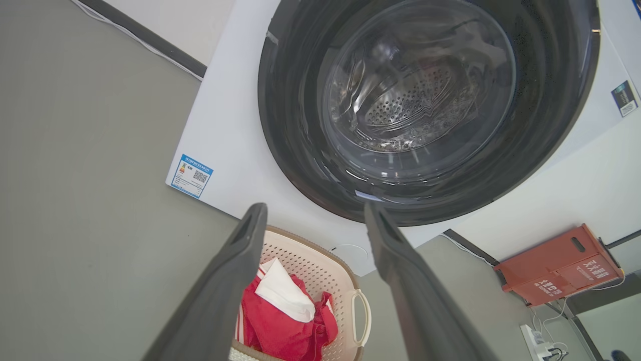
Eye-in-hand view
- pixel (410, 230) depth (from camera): 21.4 inches
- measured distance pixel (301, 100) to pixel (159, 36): 34.7 inches
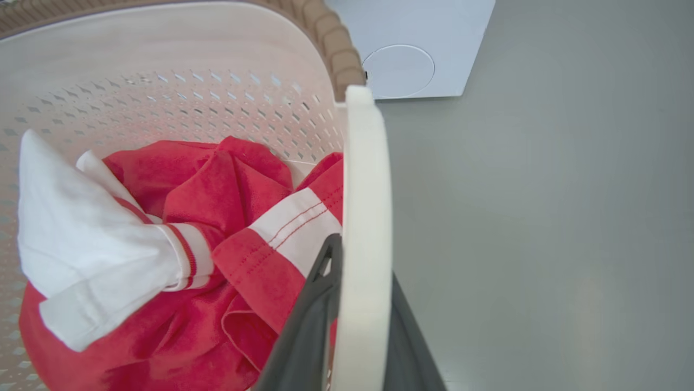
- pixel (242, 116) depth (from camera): 7.7 inches
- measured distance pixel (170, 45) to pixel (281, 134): 3.4 inches
